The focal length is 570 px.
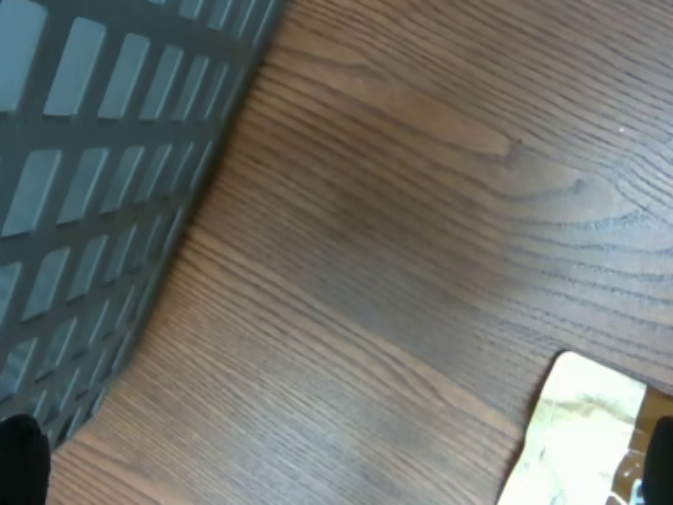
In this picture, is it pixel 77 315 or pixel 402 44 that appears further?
pixel 402 44

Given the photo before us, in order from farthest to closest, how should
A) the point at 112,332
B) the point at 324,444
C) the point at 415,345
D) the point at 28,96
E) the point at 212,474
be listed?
the point at 212,474 > the point at 324,444 > the point at 415,345 > the point at 112,332 > the point at 28,96

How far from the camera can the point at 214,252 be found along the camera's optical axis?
32.7 cm

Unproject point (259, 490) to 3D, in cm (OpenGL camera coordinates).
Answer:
(-4.7, -14.4, -34.5)

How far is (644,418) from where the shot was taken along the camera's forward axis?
11.08 inches

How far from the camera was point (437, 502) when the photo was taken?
317 mm

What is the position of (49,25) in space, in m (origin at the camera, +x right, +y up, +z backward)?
(-0.066, 0.052, -0.129)

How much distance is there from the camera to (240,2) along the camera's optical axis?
8.89 inches

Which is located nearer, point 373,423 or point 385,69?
point 385,69

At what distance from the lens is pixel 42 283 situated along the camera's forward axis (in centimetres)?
18.8

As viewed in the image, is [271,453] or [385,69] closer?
[385,69]

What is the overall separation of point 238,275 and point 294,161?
0.073 metres

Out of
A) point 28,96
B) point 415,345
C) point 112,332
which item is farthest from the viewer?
point 415,345

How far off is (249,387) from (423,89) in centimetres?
19.4

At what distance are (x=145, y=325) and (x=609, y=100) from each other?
0.279 metres

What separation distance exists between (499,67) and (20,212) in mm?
218

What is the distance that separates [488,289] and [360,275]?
67 mm

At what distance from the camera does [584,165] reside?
0.889 feet

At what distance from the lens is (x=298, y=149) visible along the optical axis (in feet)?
1.000

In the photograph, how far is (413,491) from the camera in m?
0.320

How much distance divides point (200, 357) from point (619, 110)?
26.2cm

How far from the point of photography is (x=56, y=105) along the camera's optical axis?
0.147m

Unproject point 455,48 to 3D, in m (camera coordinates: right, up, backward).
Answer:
(0.058, 0.100, -0.277)
